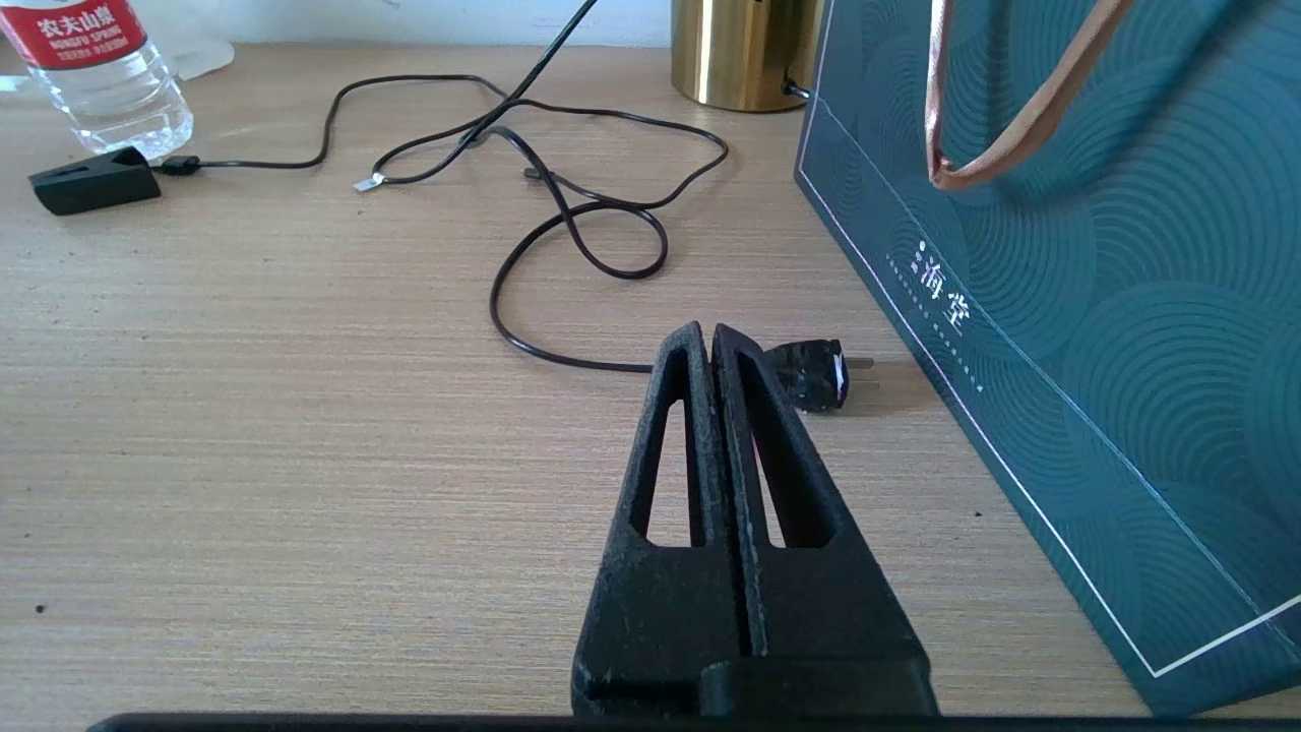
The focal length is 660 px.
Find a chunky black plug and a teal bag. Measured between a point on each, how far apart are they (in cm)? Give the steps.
Chunky black plug: at (813, 375), depth: about 28.0 cm
Teal bag: at (1067, 254), depth: about 20.5 cm
Offset across the image: about 7.3 cm
Depth offset = 28.0 - 20.5 = 7.5 cm
Distance = sqrt(offset across the image^2 + depth offset^2) = sqrt(7.3^2 + 7.5^2) = 10.5 cm
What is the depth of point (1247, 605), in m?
0.168
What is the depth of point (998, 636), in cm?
22.4
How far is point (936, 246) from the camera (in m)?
0.273
